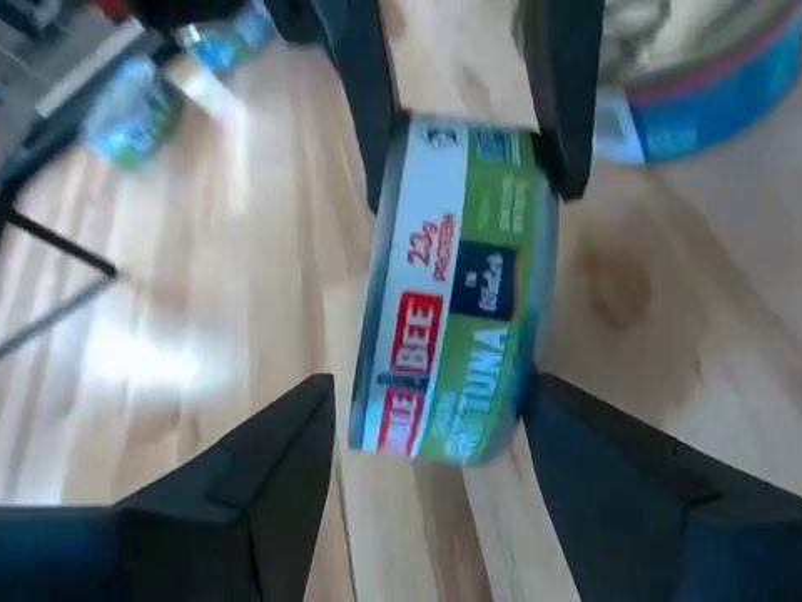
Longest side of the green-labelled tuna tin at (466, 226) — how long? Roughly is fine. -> 7 cm
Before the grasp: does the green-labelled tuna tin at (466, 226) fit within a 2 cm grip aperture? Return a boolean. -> false
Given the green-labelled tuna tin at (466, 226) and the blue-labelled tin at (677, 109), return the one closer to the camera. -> the green-labelled tuna tin
